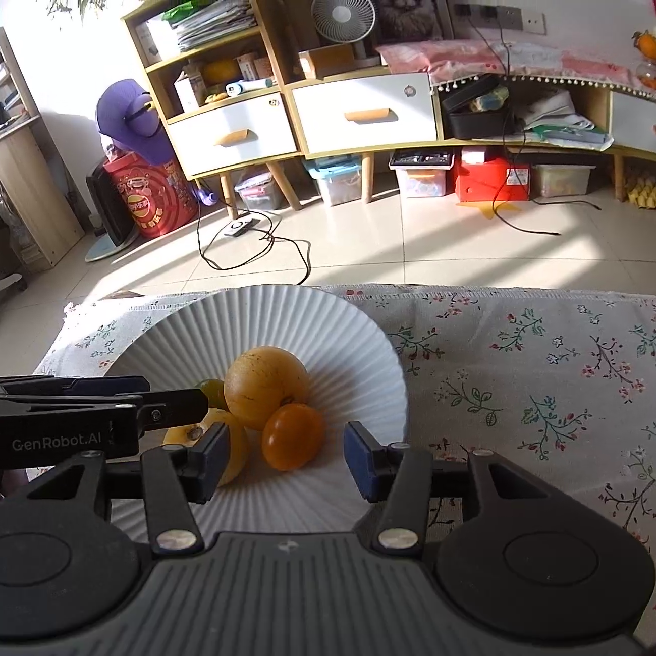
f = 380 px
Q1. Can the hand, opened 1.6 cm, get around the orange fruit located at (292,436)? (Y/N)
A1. N.

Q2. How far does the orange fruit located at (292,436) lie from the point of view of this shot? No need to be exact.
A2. Close to 19 cm.

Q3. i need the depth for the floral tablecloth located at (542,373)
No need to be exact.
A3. Around 20 cm.

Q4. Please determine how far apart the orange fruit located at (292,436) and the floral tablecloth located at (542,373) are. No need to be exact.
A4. Best guess: 17 cm.

